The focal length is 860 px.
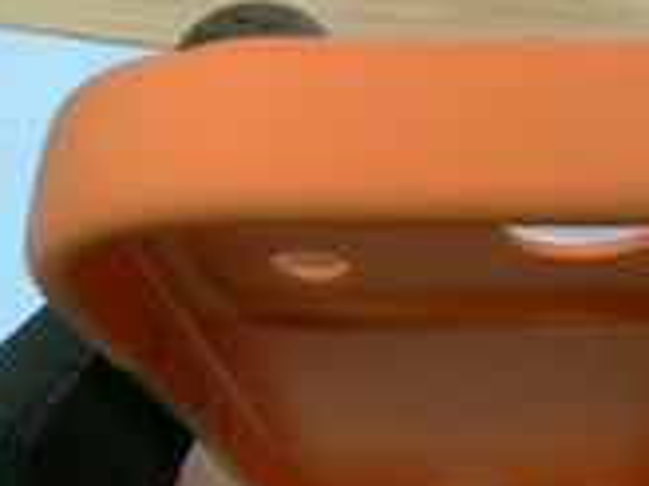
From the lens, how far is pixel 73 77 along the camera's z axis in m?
0.243

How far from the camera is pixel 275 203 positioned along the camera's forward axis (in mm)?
46

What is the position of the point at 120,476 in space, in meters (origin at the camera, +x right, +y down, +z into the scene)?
(-0.019, 0.022, 0.083)

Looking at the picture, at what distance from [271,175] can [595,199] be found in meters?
0.017

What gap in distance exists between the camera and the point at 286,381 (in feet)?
0.299

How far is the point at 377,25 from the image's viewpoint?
264mm

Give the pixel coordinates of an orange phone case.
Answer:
(595,306)

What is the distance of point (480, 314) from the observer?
74 millimetres

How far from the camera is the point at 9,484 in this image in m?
0.068

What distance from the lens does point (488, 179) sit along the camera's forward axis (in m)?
0.045

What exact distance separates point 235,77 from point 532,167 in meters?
0.017

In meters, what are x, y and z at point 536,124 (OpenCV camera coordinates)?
(0.012, -0.006, 0.046)

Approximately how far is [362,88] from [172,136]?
0.011 m

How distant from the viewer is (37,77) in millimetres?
244
